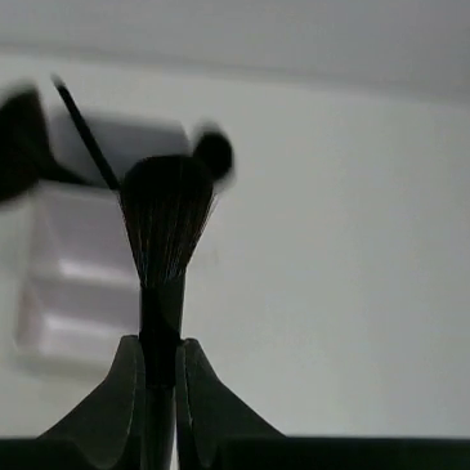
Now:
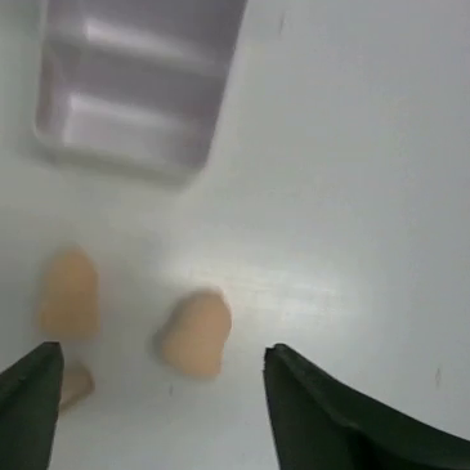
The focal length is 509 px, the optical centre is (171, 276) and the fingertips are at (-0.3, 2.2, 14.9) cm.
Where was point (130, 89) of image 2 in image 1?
[93, 308]
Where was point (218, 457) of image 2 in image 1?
out of view
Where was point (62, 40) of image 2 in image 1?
[41, 278]
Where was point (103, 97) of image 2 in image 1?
[74, 316]
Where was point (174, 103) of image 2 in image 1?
[130, 317]
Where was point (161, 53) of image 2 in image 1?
[122, 281]
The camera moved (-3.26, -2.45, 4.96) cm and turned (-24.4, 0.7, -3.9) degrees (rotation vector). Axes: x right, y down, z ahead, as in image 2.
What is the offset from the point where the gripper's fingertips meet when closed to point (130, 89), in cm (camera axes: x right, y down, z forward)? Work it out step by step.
Match in image 1: (93, 308)
Lens distortion: small
With the camera's turn undone = (93, 308) rotated by (24.4, -0.7, 3.9) degrees = (87, 76)
Disparity in x = 87 - 130 = -43 px
Pixels from centre = 87 - 171 = -84 px
Depth = (focal length × move right - pixels from centre × move ahead) / disparity = (509 × (-3.26) - (-84) × 4.96) / (-43) = (-1659.34 - (-416.64)) / (-43) = -1242.7 / (-43) = 28.9 cm
Right of the camera = (x - centre x) × depth / focal length = (130 - 171) × 28.9 / 509 = -2.3 cm
Down from the camera = (y - centre y) × depth / focal length = (89 - 276) × 28.9 / 509 = -10.6 cm
Offset = (right, down, depth) - fingertips = (-2.3, -10.6, 28.9) - (-0.3, 2.2, 14.9) = (-2.0, -12.8, 14.0) cm
Between the fingers? no
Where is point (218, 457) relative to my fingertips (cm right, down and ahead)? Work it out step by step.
Match in image 1: out of view, so can't triangulate
Depth ≈ 33.8 cm
Right of the camera = (x - centre x) × depth / focal length = (218 - 171) × 33.8 / 509 = 3.1 cm
Down from the camera = (y - centre y) × depth / focal length = (457 - 276) × 33.8 / 509 = 12.0 cm
Offset = (right, down, depth) - fingertips = (3.1, 12.0, 33.8) - (-0.3, 2.2, 14.9) = (3.4, 9.8, 18.9) cm
Between the fingers? no
